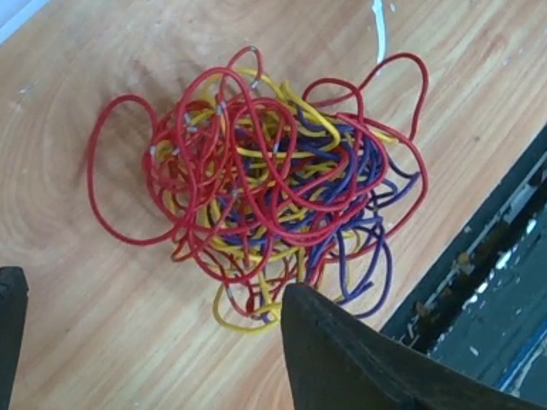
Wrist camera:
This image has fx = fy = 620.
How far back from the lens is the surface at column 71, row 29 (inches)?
7.5 inches
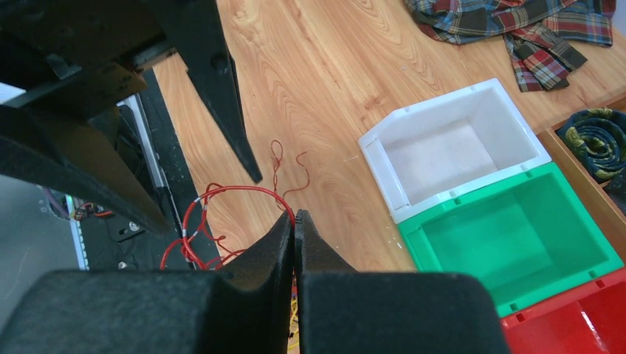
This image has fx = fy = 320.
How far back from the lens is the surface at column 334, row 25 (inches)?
20.7 inches
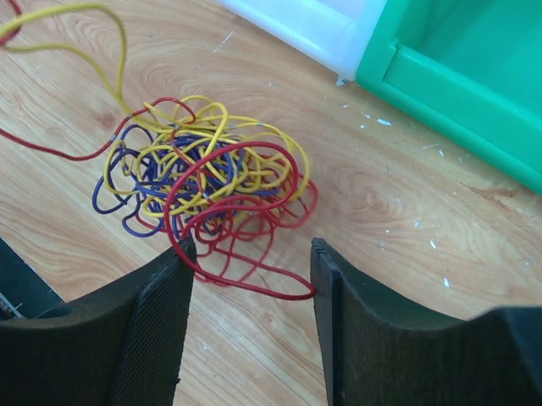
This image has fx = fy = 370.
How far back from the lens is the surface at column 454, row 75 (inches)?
6.9 inches
